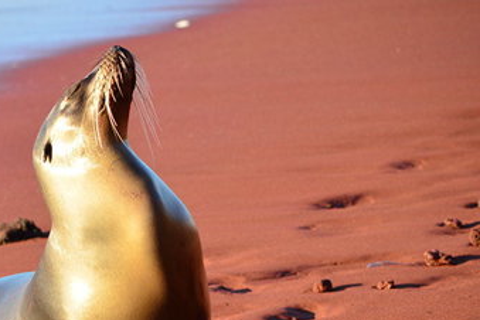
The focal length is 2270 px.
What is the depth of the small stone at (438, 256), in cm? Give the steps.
Endpoints: (423, 258), (454, 258)
True size ≈ 15.7 cm
Size in the image = 454 − 423 = 31 px
Distance = focal length × true size / size in the image = 2270 × 15.7 / 31 = 1149.6 cm
